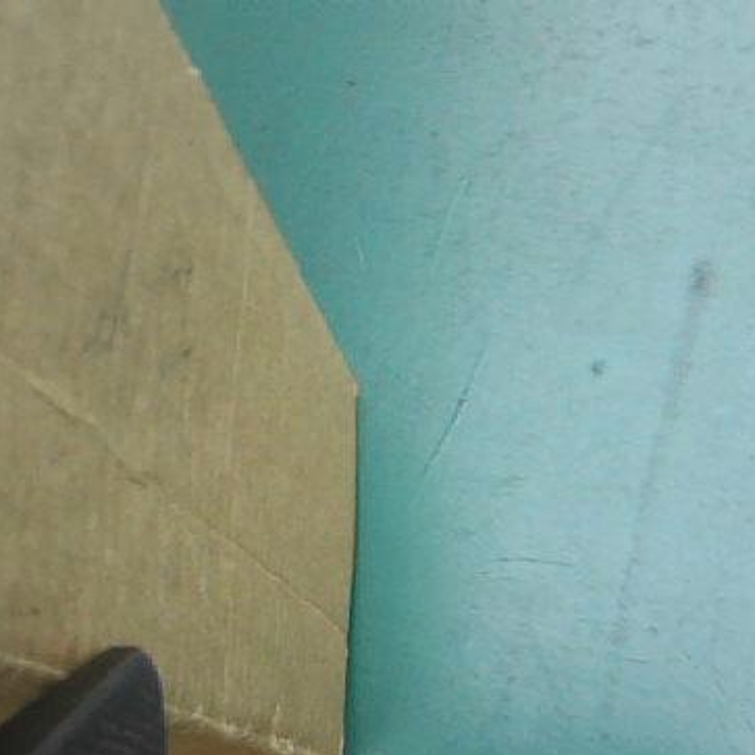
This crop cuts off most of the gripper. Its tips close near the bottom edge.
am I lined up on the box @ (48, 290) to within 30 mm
Nope
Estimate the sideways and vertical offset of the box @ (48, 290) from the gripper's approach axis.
4.7 cm to the left / 4.9 cm up
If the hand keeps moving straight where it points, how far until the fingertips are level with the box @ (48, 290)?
Approx. 1.2 cm
